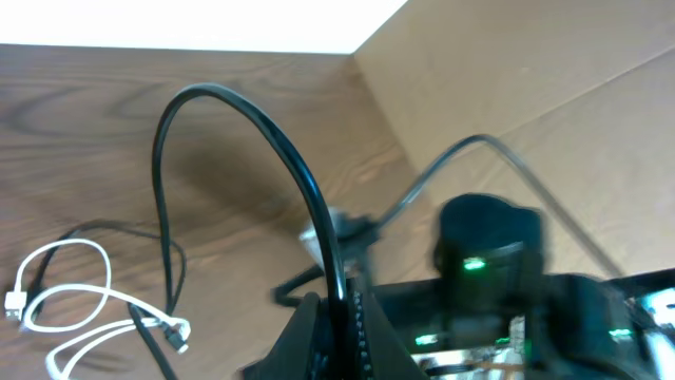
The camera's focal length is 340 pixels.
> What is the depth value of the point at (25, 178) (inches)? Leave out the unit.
14.9
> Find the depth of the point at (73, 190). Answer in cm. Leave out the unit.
40.4
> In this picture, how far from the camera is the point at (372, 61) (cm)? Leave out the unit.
95.2
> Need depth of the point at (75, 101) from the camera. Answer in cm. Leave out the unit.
44.4
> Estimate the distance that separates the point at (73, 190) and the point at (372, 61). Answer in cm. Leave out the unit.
77.2
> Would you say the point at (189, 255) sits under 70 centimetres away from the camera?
Yes
